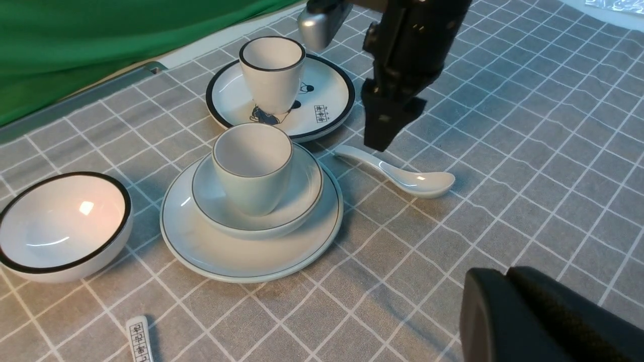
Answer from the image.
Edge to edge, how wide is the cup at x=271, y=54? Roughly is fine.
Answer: 3 inches
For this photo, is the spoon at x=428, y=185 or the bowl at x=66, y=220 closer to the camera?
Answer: The bowl is closer.
